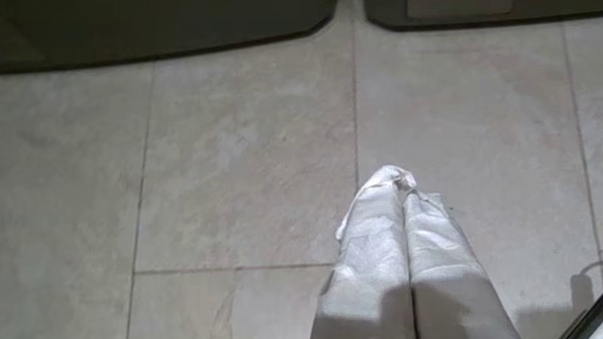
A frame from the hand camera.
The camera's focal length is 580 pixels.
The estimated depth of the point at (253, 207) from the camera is 0.913 m.
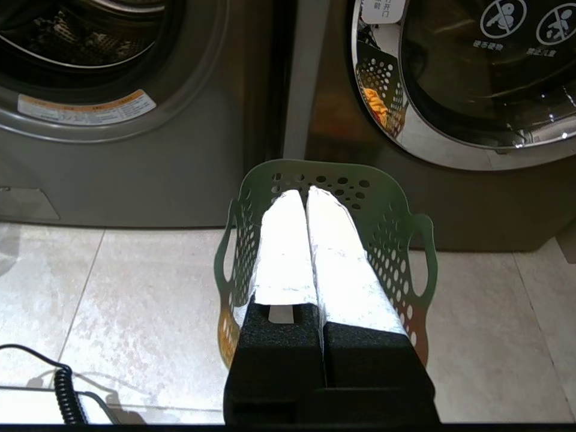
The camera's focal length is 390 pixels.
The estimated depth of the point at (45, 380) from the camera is 0.731 m.
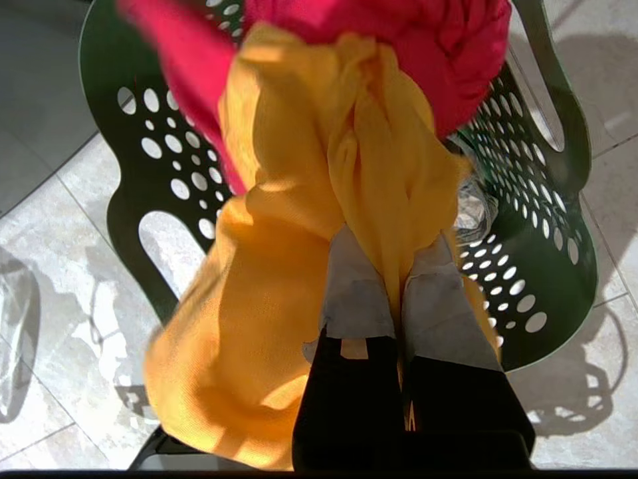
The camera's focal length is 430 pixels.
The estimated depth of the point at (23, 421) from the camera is 0.954 m.
